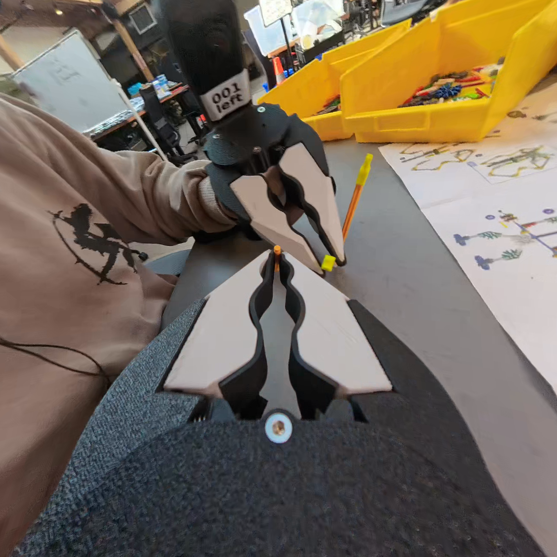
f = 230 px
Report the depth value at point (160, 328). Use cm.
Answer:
Around 28.3 centimetres.
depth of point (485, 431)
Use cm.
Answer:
12.7 centimetres or so.
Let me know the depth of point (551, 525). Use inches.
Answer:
Maybe 4.0 inches.
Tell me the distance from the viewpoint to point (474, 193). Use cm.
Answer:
That's 24.3 centimetres.
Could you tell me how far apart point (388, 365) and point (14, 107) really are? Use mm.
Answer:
They're about 438 millimetres apart.
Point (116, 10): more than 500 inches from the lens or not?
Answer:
No
